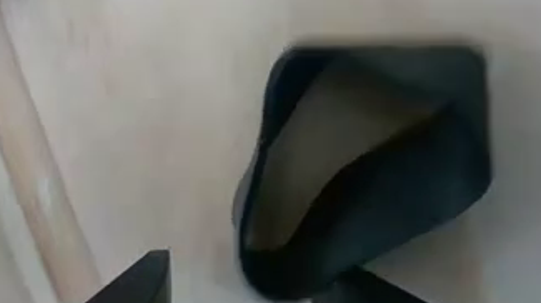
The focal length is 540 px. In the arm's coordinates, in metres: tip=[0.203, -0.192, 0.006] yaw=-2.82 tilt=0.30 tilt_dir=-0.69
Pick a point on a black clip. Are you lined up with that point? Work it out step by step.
Black clip: at (365, 170)
Spot straight below the gripper: (243, 281)
Error right in the picture: about 0.021 m
Error up in the picture: about 0.023 m
Picture right, in the arm's axes = (cos(yaw), sin(yaw)) = (cos(-2.82), sin(-2.82)) = (-0.949, -0.316)
Picture up, in the arm's axes = (-sin(yaw), cos(yaw)) = (0.316, -0.949)
Move = error right * picture right + error up * picture up = 0.021 * (-0.949, -0.316) + 0.023 * (0.316, -0.949) = (-0.013, -0.028) m
Target = tip + move = (0.203, -0.192) + (-0.013, -0.028) = (0.190, -0.220) m
Length of the move = sqrt((-0.013)^2 + (-0.028)^2) = 0.031 m
Lined up (within 0.02 m)? 0.031 >= 0.02, so no
